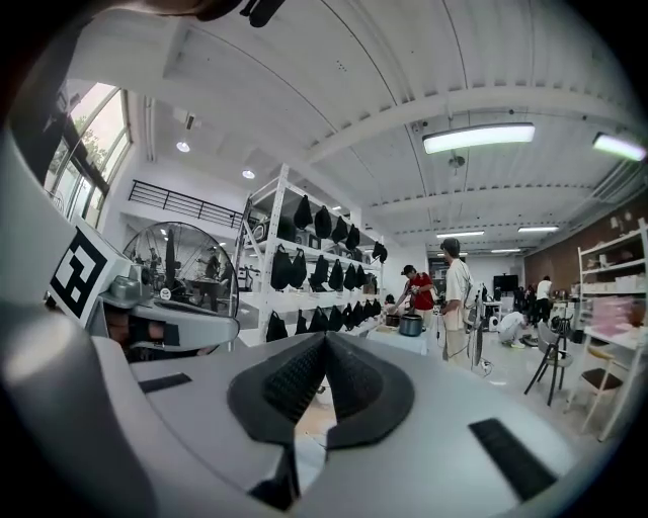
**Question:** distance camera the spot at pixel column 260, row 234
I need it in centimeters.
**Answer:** Approximately 108.6 cm.

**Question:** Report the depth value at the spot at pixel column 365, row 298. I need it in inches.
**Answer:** Approximately 73.8 in.

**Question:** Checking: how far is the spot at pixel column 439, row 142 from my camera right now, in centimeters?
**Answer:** Approximately 105.0 cm.

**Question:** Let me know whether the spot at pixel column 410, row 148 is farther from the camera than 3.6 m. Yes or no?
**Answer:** No.

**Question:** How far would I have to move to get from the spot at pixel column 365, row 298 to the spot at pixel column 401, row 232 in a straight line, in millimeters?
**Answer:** Approximately 3490 mm.

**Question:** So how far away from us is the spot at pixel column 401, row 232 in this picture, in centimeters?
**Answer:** Approximately 451.8 cm.

